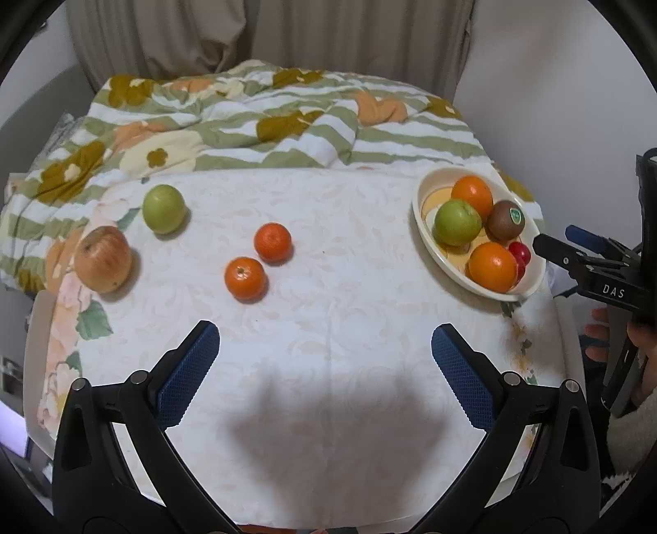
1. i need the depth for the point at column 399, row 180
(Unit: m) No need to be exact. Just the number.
0.33
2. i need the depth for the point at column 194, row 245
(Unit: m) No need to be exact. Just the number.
0.25
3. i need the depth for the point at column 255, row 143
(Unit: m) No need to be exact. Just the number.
0.63
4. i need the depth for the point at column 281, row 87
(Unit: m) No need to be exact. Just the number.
0.86
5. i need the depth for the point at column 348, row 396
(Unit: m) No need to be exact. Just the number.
0.18
